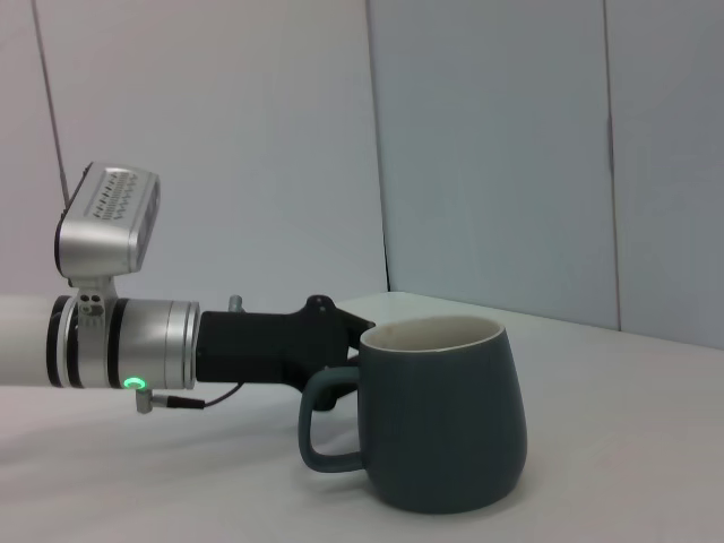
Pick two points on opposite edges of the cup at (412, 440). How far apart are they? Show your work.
True size ≈ 11.0 cm
Opposite edges: (412, 319), (412, 511)
Size in pixels = 511 - 319 = 192 px
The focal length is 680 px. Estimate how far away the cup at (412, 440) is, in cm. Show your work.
Depth = focal length · true size / size in pixels = 680 · 11.0 / 192 = 39.0 cm
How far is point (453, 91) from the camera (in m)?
0.807
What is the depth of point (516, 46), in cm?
71.3
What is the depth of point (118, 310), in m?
0.421
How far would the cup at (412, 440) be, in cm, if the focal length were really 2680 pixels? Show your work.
Depth = focal length · true size / size in pixels = 2680 · 11.0 / 192 = 153.5 cm
